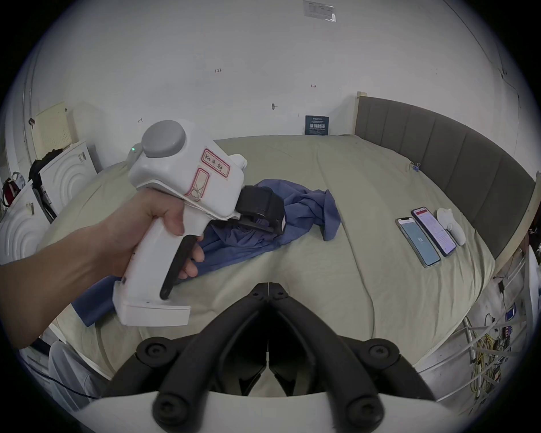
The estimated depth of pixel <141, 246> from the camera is 9.4 cm.
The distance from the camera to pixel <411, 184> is 43.1 cm.
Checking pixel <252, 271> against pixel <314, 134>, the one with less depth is pixel <252, 271>.
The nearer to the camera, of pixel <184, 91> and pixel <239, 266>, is pixel <239, 266>.
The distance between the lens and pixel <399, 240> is 28.1 cm.
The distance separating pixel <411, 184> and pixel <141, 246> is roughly 70.1 cm.
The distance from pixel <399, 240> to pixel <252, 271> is 31.7 cm.
